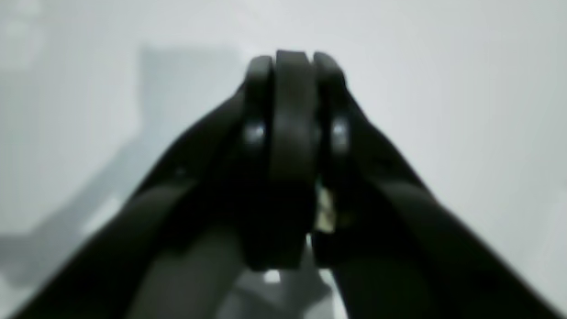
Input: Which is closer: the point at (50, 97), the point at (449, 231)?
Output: The point at (449, 231) is closer to the camera.
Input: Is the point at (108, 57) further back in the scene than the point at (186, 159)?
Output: yes
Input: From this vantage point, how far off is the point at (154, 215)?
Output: The point at (154, 215) sits about 7.5 cm away.
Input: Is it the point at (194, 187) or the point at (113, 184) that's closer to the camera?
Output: The point at (194, 187) sits closer.
